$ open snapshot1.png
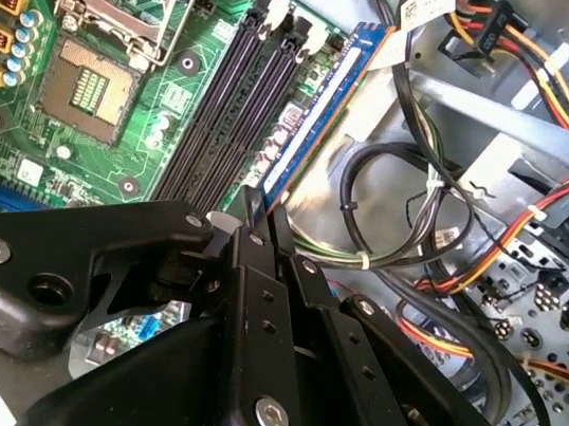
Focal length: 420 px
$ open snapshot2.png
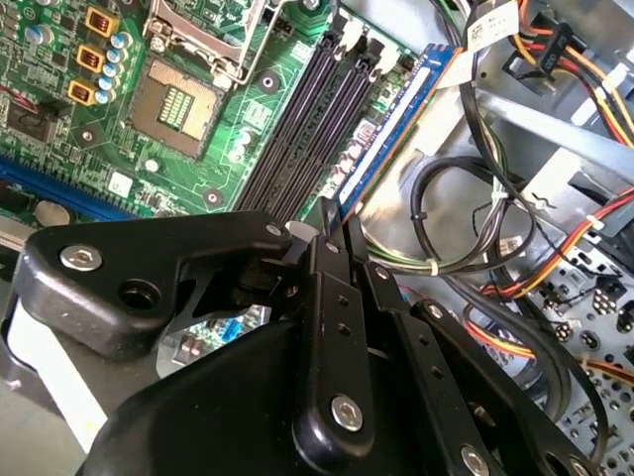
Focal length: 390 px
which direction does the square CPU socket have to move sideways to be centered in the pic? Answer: right
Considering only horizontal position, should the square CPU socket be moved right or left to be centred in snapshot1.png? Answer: right
